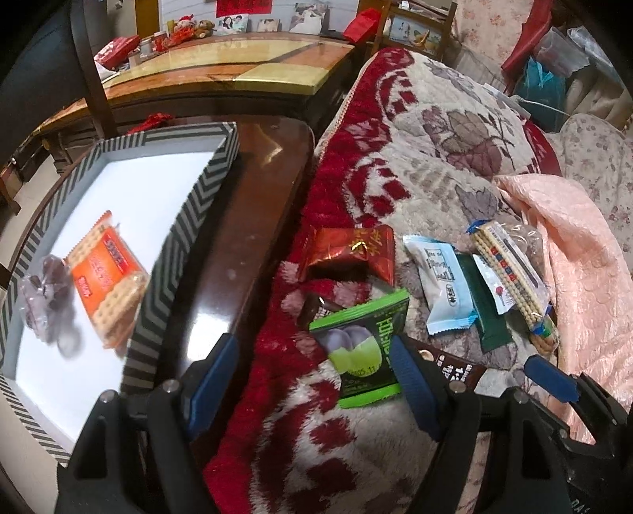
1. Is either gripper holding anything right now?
No, both grippers look open and empty.
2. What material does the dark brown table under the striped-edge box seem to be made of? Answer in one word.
Wood
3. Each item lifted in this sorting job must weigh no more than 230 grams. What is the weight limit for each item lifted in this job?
230 grams
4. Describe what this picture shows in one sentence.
Two black grippers with blue fingertips are over a table with a striped-edge box and a red and cream floral blanket, with packaged snacks in the box and on the blanket.
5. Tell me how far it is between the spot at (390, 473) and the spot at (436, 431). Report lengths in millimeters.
About 105 mm apart.
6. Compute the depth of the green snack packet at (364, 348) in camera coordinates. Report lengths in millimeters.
The camera is 126 mm from the green snack packet at (364, 348).
